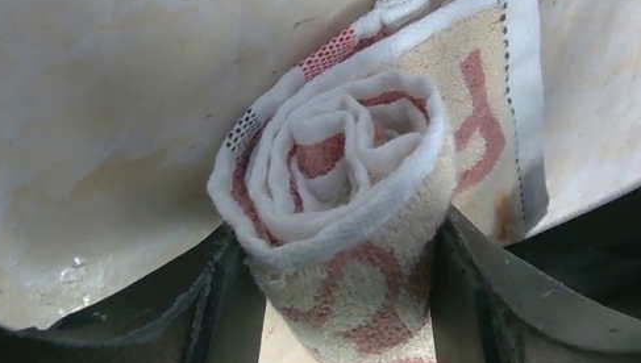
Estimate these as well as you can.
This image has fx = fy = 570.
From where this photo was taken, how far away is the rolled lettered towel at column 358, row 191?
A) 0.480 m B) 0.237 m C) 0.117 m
C
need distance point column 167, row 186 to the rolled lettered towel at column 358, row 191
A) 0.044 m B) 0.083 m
A
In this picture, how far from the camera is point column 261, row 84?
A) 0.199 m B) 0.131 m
B
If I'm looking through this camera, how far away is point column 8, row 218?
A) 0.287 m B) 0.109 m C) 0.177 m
B
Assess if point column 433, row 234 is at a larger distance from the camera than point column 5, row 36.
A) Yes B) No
A
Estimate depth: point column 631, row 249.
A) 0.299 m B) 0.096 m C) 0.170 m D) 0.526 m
C
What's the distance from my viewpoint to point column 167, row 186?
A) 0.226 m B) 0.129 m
B
